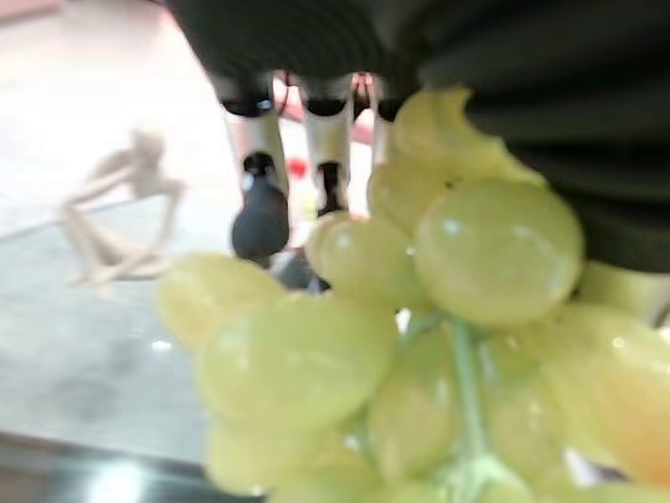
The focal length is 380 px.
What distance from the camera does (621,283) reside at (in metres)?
0.060

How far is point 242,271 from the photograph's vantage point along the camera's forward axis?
0.070 m

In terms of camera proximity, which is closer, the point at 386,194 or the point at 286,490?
the point at 286,490

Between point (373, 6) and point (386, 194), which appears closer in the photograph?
point (373, 6)

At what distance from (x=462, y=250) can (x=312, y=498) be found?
45 millimetres

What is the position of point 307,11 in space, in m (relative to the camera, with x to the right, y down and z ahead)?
(-0.004, -0.041, 0.067)

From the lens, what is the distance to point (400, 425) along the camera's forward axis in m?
0.063

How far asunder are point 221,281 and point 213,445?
0.098 ft

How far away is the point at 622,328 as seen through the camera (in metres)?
0.056

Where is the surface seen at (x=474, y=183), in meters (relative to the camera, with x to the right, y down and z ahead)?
(0.023, -0.011, 0.060)

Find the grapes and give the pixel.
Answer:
(452, 358)

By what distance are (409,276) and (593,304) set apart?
1.26 inches

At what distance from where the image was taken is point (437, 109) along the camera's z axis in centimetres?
8.0

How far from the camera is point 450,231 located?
0.059m

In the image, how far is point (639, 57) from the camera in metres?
0.040

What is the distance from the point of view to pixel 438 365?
0.217 feet

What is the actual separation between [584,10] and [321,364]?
0.183 feet
